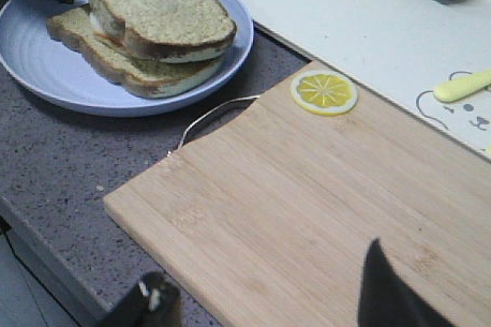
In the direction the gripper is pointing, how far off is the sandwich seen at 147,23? 34.2 cm ahead.
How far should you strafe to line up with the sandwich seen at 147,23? 9.4 cm to the left, more or less.
